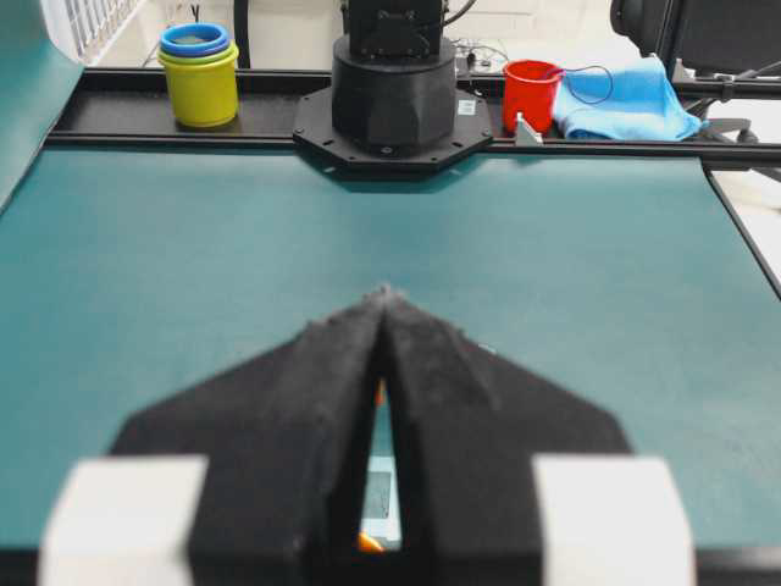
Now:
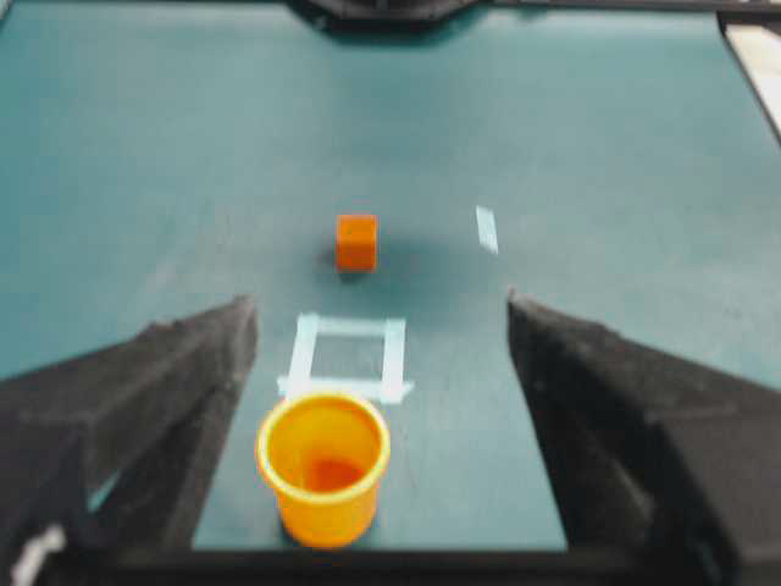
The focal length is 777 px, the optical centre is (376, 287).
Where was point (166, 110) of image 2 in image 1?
[181, 250]
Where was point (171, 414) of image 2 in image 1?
on the gripper
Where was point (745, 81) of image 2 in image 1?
[732, 221]
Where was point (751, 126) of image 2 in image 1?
[740, 264]
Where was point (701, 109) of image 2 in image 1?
[691, 248]
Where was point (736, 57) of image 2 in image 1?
[722, 199]
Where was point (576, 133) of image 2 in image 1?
[572, 271]
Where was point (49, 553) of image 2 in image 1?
on the gripper
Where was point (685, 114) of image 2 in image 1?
[676, 252]
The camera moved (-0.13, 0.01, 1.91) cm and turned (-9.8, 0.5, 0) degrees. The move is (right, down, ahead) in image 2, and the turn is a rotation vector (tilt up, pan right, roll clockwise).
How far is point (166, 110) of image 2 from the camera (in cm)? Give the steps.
Same point in image 1: (181, 250)
Lens distortion: small
With the camera's turn undone = (181, 250) rotated by (9.8, -0.5, 0) degrees = (169, 114)
Disparity in y = 114 - 110 = 4 px, too small to triangulate
Depth by eye ≈ 67.3 cm
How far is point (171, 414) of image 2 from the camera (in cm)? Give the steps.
Same point in image 1: it moves with the camera, so can't triangulate
Depth by eye ≈ 11.9 cm
